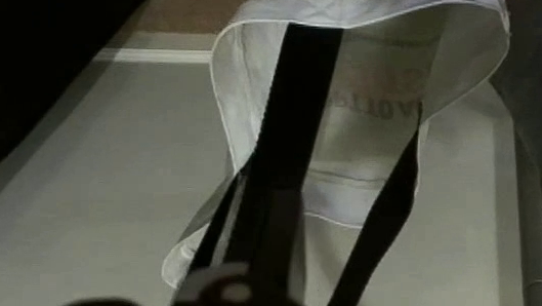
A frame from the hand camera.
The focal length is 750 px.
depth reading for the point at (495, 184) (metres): 0.936
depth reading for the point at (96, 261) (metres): 0.912
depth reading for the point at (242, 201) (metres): 0.331
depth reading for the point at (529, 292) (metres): 0.600
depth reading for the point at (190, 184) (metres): 1.009
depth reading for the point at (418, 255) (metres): 0.855
